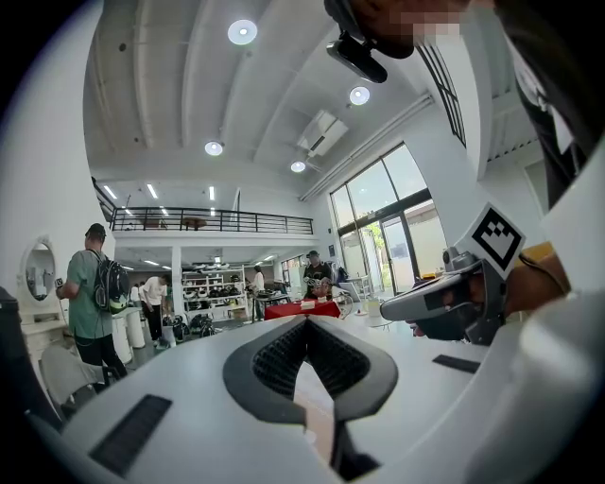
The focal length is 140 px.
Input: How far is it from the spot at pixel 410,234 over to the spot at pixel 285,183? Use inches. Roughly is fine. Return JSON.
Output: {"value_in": 206}
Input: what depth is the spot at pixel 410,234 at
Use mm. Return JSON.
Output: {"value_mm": 3431}
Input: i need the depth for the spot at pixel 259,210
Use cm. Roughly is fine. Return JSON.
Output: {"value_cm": 547}
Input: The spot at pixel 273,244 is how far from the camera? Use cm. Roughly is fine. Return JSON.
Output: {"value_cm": 502}
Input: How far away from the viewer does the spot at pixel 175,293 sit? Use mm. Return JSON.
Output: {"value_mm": 2979}
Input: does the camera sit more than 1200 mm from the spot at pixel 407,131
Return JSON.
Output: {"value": true}
